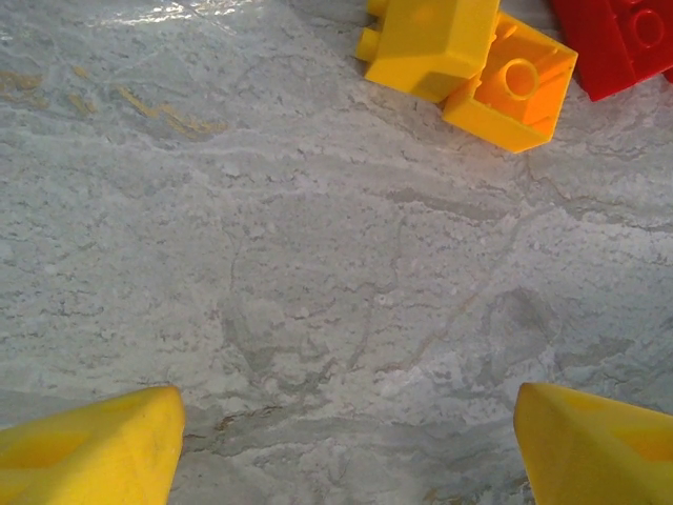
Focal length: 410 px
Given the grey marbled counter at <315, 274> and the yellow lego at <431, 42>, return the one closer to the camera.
the yellow lego
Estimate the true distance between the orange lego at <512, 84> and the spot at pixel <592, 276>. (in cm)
8.3cm
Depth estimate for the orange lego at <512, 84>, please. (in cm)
13.4cm
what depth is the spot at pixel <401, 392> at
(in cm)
14.6cm
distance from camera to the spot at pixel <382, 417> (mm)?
145mm
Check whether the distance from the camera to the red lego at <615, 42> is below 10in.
yes
